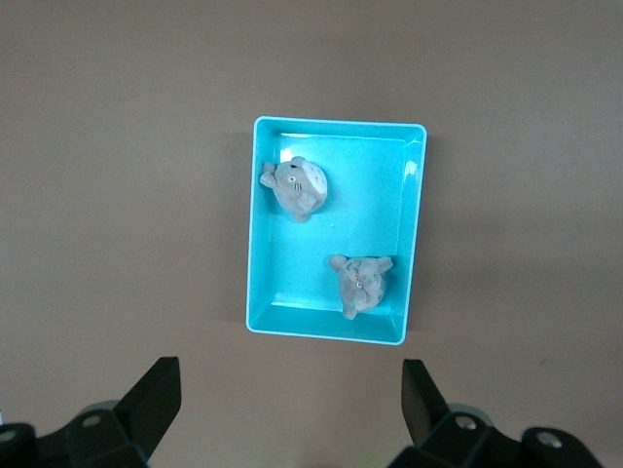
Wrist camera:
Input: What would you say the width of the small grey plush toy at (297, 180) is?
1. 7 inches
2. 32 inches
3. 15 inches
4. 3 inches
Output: 4. 3 inches
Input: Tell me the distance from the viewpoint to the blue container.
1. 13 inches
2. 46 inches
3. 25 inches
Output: 3. 25 inches
